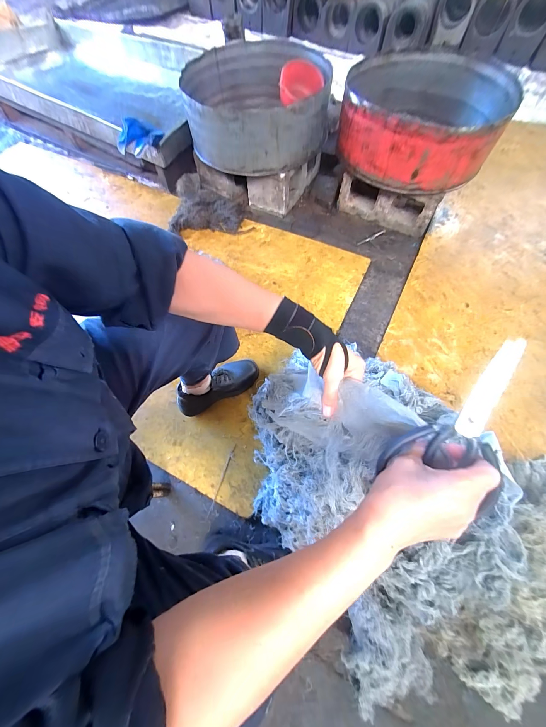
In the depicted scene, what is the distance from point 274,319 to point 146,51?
2.17m

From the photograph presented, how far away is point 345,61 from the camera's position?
1.67 m

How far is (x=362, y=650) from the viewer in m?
0.54

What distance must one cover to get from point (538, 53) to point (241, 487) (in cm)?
284.5

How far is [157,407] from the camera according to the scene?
2.744 feet

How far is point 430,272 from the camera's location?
3.278 ft

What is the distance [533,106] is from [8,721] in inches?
101.62

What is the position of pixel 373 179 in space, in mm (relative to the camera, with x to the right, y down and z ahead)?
(355, -651, 949)

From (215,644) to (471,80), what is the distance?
5.204 ft

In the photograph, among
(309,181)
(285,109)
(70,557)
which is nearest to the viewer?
(70,557)

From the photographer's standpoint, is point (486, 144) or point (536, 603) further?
point (486, 144)

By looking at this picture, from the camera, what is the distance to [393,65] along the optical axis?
998 mm

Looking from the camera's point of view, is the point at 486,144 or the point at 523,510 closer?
the point at 523,510

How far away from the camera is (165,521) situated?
0.72m

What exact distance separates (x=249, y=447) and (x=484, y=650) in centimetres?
66.6

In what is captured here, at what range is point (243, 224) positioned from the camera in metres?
1.16

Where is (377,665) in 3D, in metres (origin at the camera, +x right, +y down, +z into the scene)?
(0.202, 0.581, 0.515)

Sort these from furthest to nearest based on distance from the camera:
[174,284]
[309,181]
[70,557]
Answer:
[309,181] > [174,284] > [70,557]

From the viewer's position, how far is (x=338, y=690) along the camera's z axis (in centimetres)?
56.8

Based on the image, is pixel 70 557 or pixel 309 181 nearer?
pixel 70 557

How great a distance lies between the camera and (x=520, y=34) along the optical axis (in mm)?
1558

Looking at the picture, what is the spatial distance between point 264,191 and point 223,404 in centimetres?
89.2

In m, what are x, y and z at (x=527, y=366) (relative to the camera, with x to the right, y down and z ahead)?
(0.810, 0.009, 0.852)
